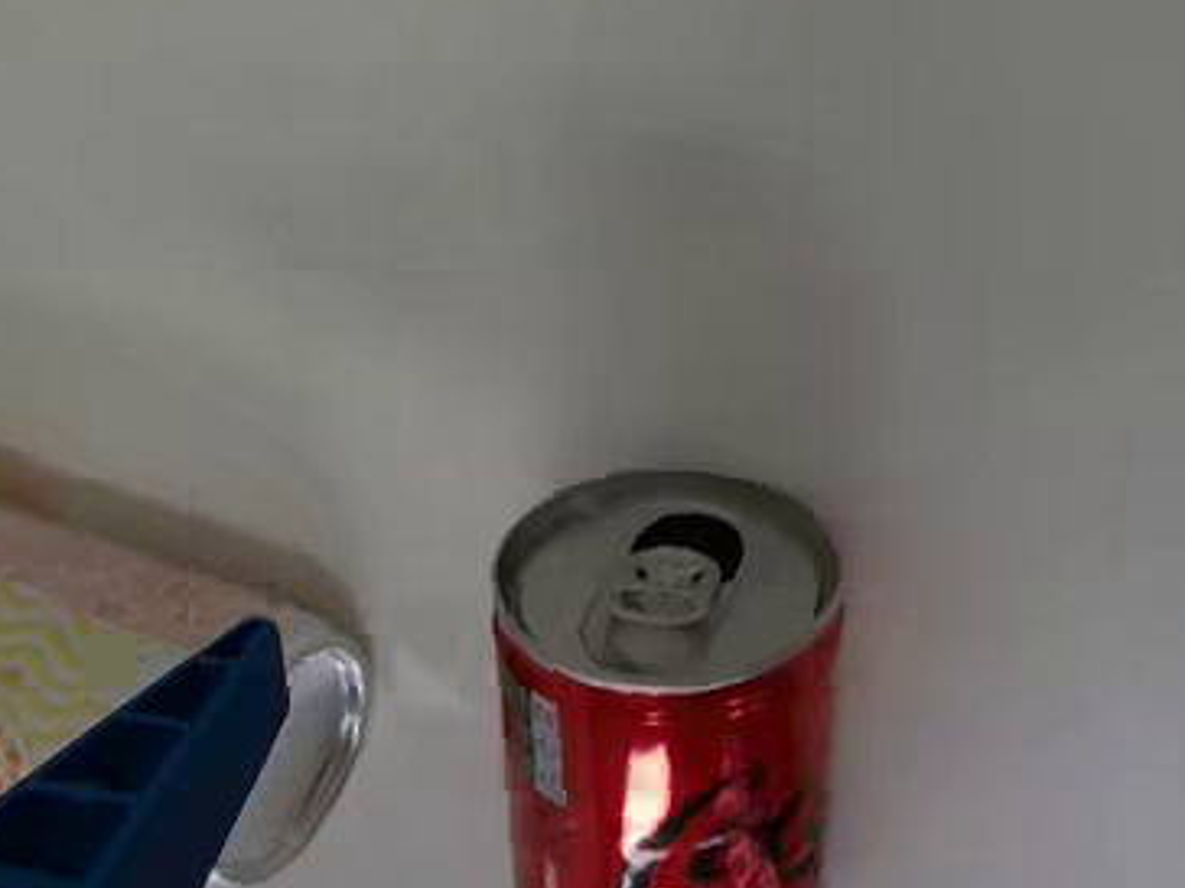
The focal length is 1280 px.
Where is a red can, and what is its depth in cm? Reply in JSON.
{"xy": [665, 694], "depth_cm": 16.9}
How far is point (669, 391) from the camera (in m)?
0.212
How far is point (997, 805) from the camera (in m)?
0.220
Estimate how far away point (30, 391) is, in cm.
27.1
